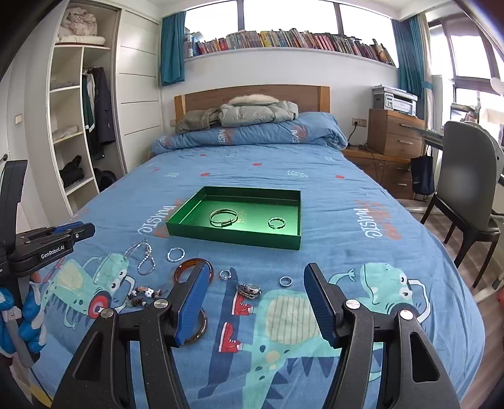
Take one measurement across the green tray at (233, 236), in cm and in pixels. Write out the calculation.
Actual size: about 31.3 cm
Opposite edges: (176, 211), (301, 220)
Size in the image = sqrt((301 - 176)^2 + (220 - 211)^2) = 125 px
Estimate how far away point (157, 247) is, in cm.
39.3
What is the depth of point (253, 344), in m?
0.219
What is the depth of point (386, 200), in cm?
56.1
